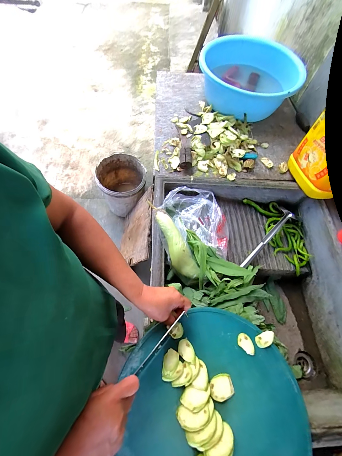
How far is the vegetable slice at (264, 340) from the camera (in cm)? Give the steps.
Endpoints: (255, 339), (274, 339)
Physical size ≈ 4.0 cm
Size in pixels = 274 - 255 = 19 px
Focal length ≈ 190 px
Distance = focal length * physical size / size in pixels = 190 * 4.0 / 19 = 40.0 cm
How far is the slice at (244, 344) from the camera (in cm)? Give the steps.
Endpoints: (237, 335), (254, 353)
Physical size ≈ 5.0 cm
Size in pixels = sqrt((254 - 237)^2 + (353 - 335)^2) = 25 px
Distance = focal length * physical size / size in pixels = 190 * 5.0 / 25 = 38.0 cm
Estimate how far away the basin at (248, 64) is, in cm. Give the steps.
Endpoints: (200, 70), (306, 70)
Physical size ≈ 41.8 cm
Size in pixels = 306 - 200 = 106 px
Distance = focal length * physical size / size in pixels = 190 * 41.8 / 106 = 74.9 cm
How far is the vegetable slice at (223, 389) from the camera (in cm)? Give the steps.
Endpoints: (222, 373), (222, 402)
Physical size ≈ 5.5 cm
Size in pixels = 402 - 373 = 29 px
Distance = focal length * physical size / size in pixels = 190 * 5.5 / 29 = 36.0 cm
